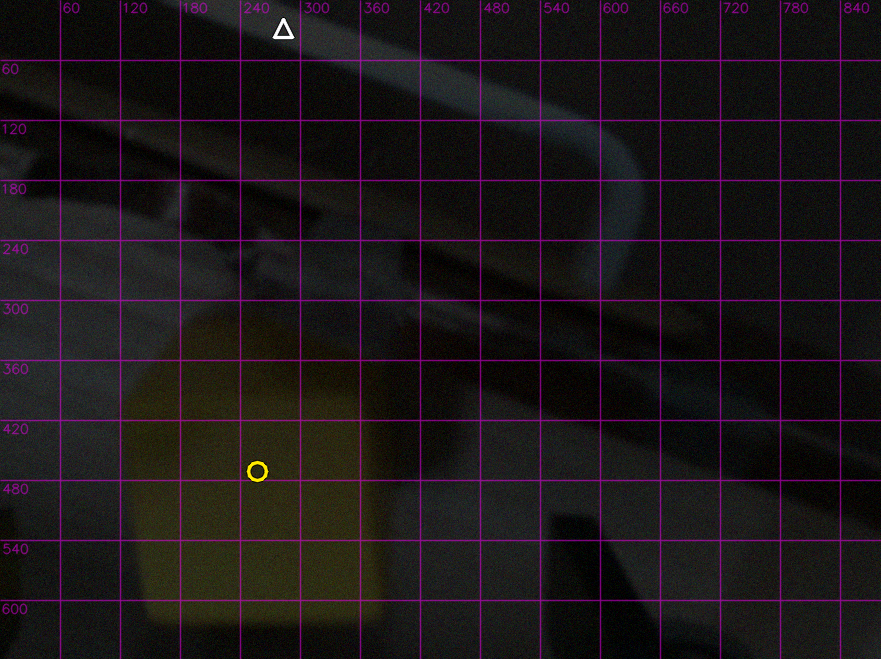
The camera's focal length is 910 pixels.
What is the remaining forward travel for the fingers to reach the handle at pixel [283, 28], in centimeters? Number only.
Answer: 2.4
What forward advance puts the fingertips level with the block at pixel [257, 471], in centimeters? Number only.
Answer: 0.8
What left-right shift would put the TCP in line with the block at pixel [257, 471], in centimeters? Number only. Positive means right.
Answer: -0.7
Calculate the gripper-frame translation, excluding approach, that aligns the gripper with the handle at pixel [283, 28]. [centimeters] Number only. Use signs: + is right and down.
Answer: [-0.2, -9.3]
